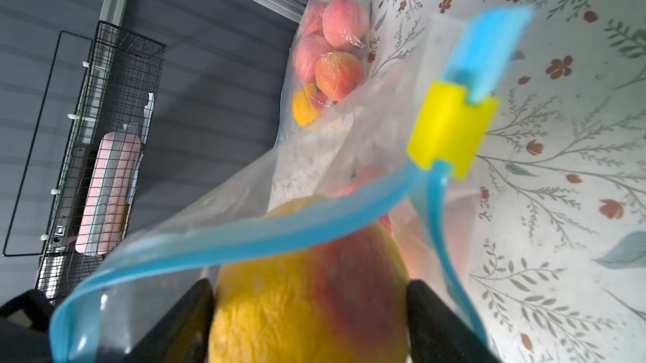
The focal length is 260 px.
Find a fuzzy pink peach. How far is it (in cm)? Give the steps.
Location: (344, 17)
Edge pixels: (322, 22), (368, 22)
Size in the image = 368 - 322 = 46 px
Real size ≈ 6.8 cm
Depth = focal length * real size / size in the image = 260 * 6.8 / 46 = 38.4 cm
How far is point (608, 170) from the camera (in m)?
0.17
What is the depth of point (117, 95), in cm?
50.6
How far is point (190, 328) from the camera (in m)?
0.08
